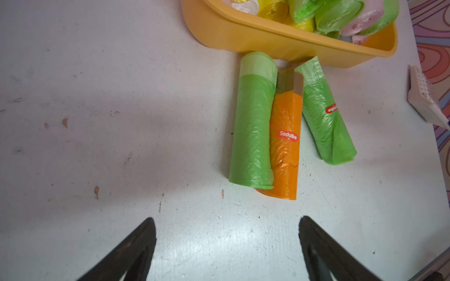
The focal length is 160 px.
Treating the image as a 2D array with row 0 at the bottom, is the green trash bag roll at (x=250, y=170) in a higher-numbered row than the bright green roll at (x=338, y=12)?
no
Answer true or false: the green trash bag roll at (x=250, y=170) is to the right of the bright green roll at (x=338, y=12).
false
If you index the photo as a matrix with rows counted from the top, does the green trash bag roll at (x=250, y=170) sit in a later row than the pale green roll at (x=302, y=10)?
yes
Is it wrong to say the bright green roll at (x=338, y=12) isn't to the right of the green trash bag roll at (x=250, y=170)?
yes
